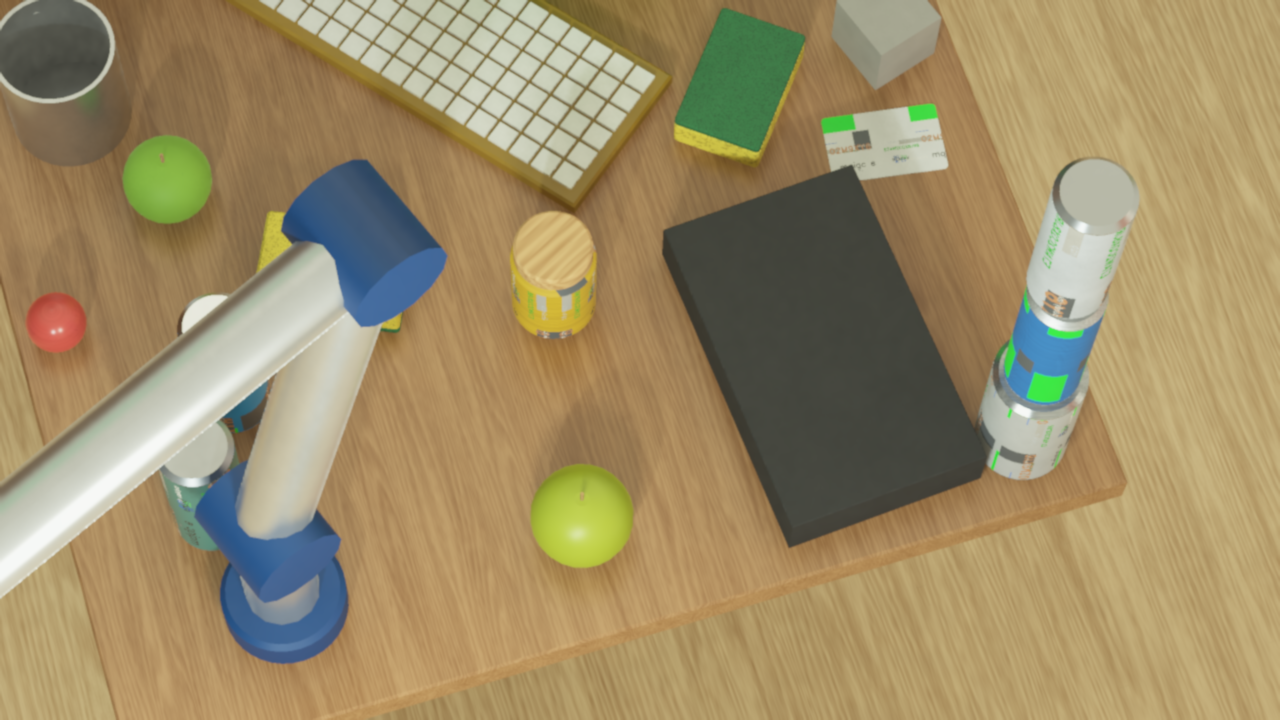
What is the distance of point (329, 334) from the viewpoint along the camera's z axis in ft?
6.462

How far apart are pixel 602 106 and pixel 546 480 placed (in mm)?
312

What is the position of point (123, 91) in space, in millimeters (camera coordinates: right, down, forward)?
(-374, -194, 2440)

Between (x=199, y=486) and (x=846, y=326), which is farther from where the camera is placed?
(x=846, y=326)

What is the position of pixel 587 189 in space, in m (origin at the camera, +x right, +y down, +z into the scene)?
(-0.038, -0.124, 2.452)

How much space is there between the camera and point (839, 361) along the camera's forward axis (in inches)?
93.27

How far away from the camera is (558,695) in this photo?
326.6 centimetres

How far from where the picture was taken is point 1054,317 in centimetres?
215.2

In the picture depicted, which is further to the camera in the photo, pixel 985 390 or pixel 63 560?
pixel 63 560

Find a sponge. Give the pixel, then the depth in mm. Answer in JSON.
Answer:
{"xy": [739, 87], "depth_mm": 2466}

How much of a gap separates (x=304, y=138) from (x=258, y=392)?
230 millimetres

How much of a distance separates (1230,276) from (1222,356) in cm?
9.0

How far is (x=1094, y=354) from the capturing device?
11.208 feet

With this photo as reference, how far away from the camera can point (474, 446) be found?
2386 millimetres

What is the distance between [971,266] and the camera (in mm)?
2447

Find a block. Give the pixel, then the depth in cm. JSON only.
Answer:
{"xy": [885, 35], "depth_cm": 245.8}

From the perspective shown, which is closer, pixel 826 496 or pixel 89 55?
pixel 826 496

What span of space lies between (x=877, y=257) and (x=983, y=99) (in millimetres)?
1160

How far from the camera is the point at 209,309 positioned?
7.470ft
